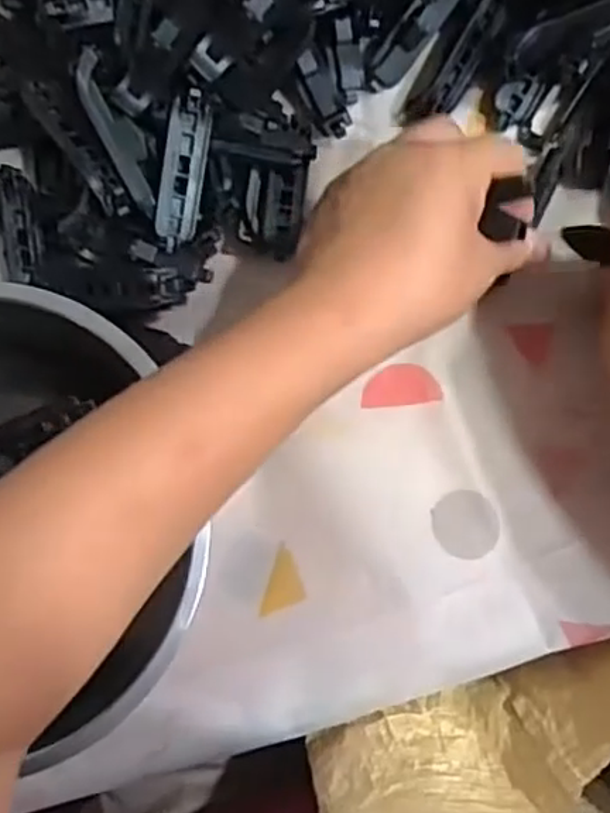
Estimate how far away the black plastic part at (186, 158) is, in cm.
37.2
